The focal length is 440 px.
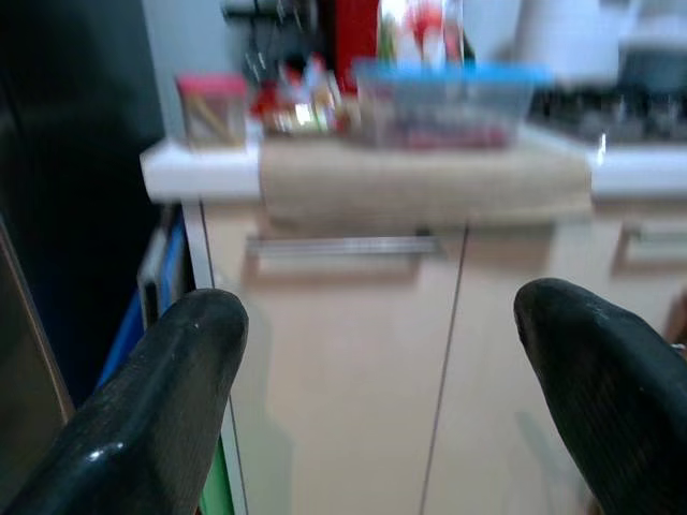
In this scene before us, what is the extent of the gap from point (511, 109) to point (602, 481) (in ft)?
1.412

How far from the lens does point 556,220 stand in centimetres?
49.1

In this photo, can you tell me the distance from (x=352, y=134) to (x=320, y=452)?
44.8cm

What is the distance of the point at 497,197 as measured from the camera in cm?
44.2

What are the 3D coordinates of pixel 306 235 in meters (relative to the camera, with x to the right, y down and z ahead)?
(-0.043, -0.027, 0.451)

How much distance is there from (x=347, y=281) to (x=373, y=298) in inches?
1.57

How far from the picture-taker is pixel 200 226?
442 millimetres

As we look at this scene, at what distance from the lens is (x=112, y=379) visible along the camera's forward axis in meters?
0.065

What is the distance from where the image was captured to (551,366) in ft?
0.280

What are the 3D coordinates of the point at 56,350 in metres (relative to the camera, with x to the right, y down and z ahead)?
(-0.320, 0.096, 0.479)

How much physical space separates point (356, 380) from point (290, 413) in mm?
102

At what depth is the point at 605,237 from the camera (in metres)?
0.511

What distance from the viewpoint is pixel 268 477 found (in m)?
0.656

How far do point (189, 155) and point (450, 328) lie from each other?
36.3cm

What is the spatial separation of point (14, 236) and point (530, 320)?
484 millimetres

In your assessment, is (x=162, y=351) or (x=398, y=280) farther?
(x=398, y=280)

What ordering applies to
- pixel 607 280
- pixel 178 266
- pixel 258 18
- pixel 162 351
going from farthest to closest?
pixel 258 18, pixel 607 280, pixel 178 266, pixel 162 351

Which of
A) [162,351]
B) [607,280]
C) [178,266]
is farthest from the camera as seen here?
[607,280]

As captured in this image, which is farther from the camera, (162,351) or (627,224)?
(627,224)

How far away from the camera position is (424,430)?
64.3 cm

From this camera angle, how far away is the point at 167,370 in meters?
0.066

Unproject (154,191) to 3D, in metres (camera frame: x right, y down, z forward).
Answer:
(-0.183, -0.067, 0.413)
